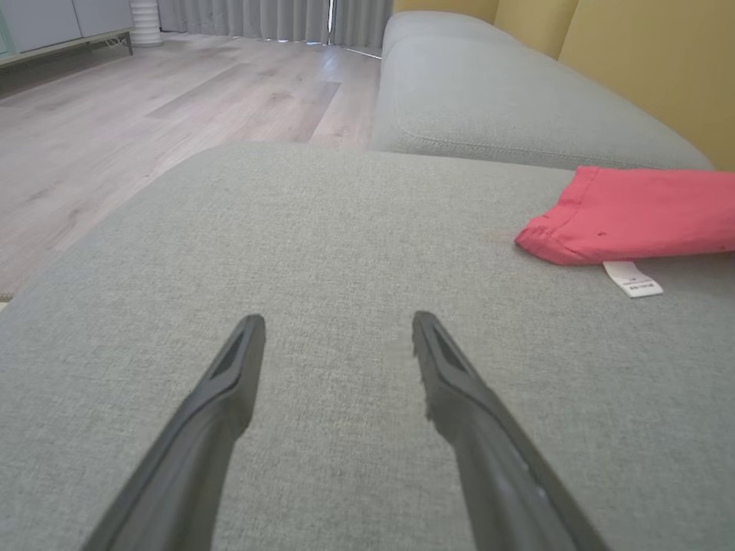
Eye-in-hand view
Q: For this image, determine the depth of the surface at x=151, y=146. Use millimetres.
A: about 1287 millimetres
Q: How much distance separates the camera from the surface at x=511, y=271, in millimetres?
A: about 254 millimetres
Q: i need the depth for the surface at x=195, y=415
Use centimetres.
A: about 6.8 centimetres
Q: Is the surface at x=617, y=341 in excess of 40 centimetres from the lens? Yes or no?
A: no
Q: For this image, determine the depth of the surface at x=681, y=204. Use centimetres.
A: about 28.1 centimetres
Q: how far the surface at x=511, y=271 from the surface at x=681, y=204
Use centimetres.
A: about 14.3 centimetres
